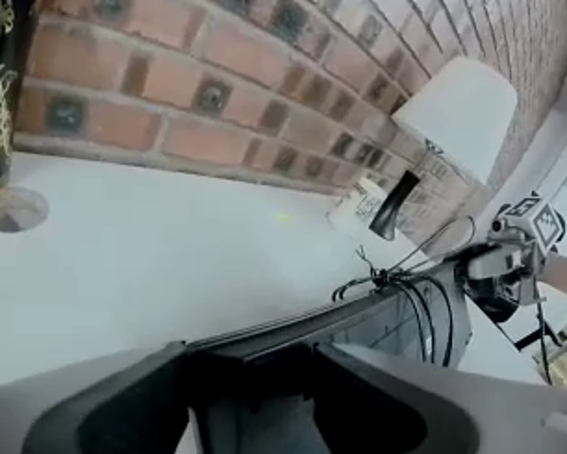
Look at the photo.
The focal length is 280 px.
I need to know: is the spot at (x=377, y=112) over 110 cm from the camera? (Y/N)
N
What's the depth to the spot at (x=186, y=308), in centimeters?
approximately 19.5 cm
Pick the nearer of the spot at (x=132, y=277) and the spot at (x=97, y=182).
the spot at (x=132, y=277)
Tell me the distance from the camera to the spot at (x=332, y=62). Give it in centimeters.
approximately 37.1 cm
